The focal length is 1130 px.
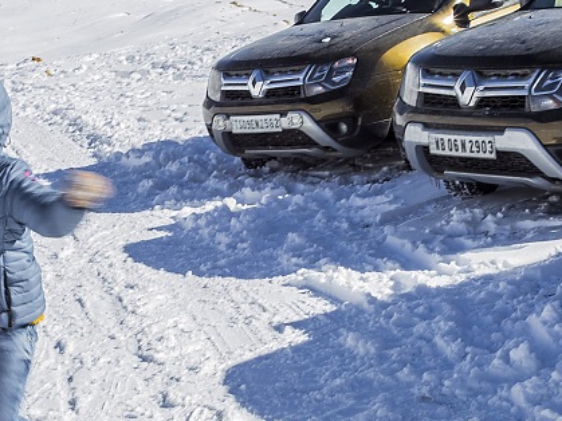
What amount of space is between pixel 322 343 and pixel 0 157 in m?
1.90

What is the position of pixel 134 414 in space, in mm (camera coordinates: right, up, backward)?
(-593, -832, -4630)

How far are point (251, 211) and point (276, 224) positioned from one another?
0.35 metres

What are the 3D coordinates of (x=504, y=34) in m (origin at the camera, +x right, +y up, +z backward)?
(1.32, 1.04, -6.64)

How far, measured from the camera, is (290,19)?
18.1 meters

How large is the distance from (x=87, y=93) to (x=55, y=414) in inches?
392

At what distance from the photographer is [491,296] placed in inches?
210

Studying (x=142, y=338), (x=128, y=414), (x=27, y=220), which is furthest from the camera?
(x=142, y=338)

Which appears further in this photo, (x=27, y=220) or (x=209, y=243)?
(x=209, y=243)

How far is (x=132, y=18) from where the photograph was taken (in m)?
22.1

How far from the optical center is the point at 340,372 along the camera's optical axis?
4.80 metres

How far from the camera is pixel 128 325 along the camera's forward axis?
18.9 ft

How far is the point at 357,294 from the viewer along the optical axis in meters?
5.65

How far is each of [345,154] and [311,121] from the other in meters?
0.34

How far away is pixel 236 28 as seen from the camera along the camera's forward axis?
1796 cm

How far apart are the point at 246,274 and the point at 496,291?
157 centimetres

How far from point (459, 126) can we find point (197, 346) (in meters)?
2.06

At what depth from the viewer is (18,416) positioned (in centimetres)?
380

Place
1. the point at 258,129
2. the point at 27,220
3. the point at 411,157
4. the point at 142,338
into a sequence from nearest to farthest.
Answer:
the point at 27,220 → the point at 142,338 → the point at 411,157 → the point at 258,129

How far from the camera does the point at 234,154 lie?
341 inches

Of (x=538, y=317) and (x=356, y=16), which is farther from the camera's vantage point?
(x=356, y=16)

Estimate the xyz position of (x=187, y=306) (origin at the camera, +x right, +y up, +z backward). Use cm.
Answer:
(-49, -50, -594)

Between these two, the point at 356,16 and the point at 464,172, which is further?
the point at 356,16
